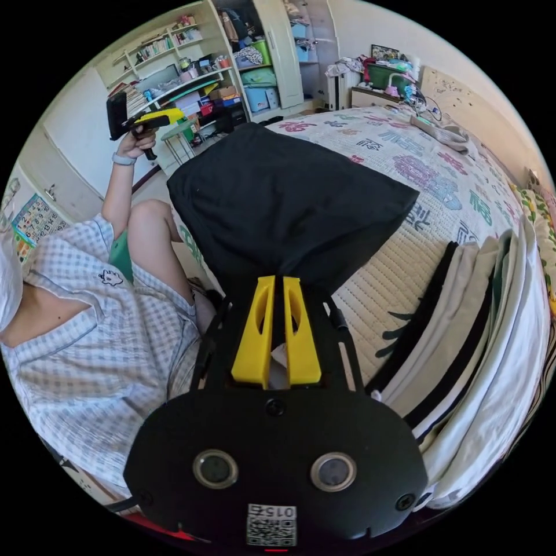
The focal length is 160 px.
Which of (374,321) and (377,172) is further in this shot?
(377,172)

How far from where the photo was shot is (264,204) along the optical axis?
29.9cm

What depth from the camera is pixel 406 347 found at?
163mm

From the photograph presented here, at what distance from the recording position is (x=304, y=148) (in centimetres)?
35.6

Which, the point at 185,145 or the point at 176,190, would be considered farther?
the point at 185,145

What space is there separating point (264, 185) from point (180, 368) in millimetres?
490

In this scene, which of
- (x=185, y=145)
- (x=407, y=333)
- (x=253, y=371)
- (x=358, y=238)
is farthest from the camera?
(x=185, y=145)

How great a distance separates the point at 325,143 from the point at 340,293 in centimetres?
47.1

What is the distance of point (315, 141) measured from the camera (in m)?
0.397

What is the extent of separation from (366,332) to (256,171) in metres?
0.398

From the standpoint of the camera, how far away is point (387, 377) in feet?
0.509

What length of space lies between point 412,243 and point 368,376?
0.237 meters

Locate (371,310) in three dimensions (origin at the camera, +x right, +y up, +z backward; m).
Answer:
(0.136, -0.043, -0.207)

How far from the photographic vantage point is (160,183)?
5.362ft

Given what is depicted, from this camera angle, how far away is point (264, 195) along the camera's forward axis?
307mm

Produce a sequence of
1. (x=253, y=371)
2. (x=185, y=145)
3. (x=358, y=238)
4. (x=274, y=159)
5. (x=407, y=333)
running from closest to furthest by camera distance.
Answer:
(x=253, y=371)
(x=407, y=333)
(x=358, y=238)
(x=274, y=159)
(x=185, y=145)

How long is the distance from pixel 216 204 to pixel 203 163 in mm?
209

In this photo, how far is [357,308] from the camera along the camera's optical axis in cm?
21.2

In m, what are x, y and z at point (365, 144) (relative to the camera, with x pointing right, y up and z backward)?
(0.275, 0.416, -0.350)

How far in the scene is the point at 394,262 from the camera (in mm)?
227

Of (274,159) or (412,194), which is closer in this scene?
(412,194)

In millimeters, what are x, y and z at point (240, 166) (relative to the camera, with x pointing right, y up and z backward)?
(-93, 294, -356)
